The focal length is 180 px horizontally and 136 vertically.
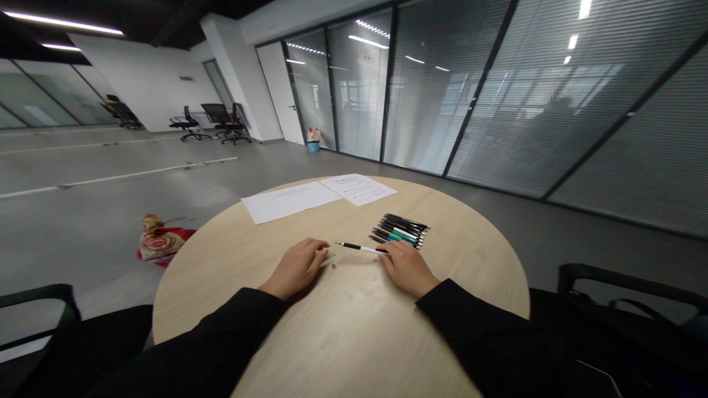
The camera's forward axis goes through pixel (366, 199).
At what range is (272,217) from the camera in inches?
21.40

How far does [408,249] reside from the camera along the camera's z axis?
0.351 metres

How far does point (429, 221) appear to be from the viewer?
1.806 feet

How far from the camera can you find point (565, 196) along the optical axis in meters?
2.031

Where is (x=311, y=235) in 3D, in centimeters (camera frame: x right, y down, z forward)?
(-15.0, 12.8, 47.9)

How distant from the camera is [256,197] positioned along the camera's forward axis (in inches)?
25.61

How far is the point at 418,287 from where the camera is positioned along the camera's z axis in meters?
0.300

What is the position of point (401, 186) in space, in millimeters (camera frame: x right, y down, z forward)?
(156, -81, 792)

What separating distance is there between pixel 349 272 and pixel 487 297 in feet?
0.912

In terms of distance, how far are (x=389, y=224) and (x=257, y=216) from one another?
40.6 centimetres

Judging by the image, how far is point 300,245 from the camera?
1.177 ft

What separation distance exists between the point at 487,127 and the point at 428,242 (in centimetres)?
441.0

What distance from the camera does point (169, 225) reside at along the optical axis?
1.026 meters

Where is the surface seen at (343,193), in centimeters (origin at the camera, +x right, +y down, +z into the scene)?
(-9.0, -3.3, 69.7)

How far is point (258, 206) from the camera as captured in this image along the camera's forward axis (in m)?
0.594
